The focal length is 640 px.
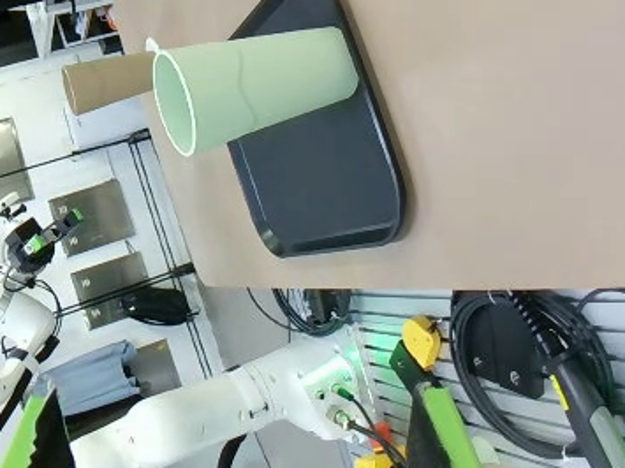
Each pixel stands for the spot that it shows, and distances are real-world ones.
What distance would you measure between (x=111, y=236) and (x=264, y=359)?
325.4cm

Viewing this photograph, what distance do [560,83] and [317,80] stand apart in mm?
216

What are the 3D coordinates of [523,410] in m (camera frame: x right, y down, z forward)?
(0.251, 0.205, 0.708)

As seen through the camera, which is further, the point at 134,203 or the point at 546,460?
the point at 134,203

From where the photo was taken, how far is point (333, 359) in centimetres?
103.2

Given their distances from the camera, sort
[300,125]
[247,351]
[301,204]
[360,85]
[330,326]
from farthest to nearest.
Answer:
[247,351], [330,326], [301,204], [300,125], [360,85]

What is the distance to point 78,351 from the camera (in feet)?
12.64

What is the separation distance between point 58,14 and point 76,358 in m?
2.11

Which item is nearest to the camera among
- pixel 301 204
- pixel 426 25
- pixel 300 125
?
pixel 426 25

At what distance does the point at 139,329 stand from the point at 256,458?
51.96 inches

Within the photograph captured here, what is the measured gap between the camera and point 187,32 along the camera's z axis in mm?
855

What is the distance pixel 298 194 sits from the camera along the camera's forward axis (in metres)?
0.71

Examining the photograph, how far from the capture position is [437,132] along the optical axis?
477 millimetres

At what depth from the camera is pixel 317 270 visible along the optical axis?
732 millimetres

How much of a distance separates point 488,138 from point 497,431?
0.46 meters

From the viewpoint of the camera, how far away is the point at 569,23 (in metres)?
0.34

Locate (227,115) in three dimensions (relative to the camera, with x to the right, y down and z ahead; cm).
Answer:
(-6.3, -9.0, 47.6)

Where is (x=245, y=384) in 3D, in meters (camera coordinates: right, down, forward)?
(-0.103, 0.241, 1.001)

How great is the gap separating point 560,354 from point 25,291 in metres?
0.96

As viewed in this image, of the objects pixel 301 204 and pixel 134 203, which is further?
pixel 134 203

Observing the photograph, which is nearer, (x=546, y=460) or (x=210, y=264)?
(x=546, y=460)

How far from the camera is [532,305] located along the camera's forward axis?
24.62 inches

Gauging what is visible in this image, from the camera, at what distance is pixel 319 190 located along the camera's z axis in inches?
26.36
